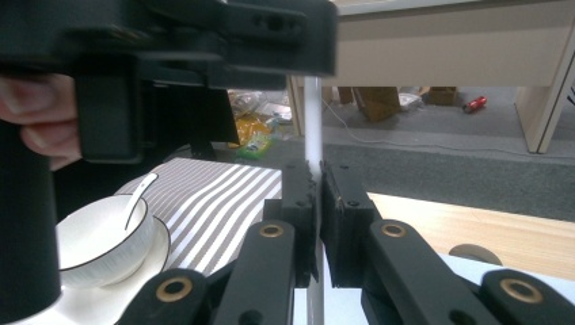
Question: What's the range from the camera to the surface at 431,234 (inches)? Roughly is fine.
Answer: It's 14 in away.

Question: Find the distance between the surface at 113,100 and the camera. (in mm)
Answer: It's 99 mm away.

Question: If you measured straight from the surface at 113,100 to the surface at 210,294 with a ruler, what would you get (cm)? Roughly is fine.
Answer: 8 cm

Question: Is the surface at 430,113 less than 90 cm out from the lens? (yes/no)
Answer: No.

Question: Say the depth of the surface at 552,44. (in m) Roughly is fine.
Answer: Close to 1.13 m.

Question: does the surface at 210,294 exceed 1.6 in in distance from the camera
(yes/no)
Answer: Yes.

